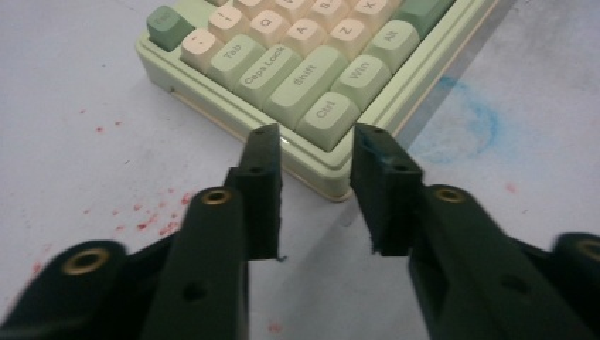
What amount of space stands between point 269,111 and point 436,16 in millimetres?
89

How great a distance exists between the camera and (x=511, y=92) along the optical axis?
0.466 feet

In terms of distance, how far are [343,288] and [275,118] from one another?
0.245 feet

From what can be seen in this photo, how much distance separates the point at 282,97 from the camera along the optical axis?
128mm

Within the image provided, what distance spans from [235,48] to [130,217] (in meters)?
0.097

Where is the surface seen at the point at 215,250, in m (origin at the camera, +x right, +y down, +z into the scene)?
(-0.017, 0.016, 0.061)

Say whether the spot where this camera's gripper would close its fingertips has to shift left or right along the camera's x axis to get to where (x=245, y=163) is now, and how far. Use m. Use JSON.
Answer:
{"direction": "left", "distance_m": 0.020}

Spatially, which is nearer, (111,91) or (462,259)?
(462,259)

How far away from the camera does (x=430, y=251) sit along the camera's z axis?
0.244 ft

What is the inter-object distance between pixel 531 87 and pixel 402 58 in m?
0.064

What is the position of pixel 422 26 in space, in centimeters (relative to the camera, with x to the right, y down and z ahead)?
(5.5, -6.5, 13.7)

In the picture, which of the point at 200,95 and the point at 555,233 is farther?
the point at 200,95

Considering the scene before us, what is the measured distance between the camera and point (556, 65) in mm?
143

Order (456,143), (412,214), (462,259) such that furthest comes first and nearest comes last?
(456,143) > (412,214) > (462,259)

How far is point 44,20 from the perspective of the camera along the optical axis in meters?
0.253

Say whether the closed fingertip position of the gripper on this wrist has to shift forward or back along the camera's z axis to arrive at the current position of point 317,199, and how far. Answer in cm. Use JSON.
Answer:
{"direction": "forward", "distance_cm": 3.0}

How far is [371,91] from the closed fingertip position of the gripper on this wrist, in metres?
0.042

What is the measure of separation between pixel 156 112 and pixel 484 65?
180mm

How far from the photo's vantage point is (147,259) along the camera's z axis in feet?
0.226

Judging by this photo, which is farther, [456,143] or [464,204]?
[456,143]

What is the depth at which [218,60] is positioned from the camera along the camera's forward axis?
0.143 meters

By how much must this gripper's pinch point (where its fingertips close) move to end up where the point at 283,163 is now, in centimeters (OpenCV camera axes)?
(-1.2, 0.1, 3.3)

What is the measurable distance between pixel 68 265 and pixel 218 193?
3.3 centimetres

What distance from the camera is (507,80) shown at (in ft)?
0.477

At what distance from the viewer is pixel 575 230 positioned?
4.43 inches

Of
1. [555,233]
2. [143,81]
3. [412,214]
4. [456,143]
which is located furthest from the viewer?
[143,81]

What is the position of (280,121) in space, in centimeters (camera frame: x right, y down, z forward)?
(-0.8, -2.1, 13.1)
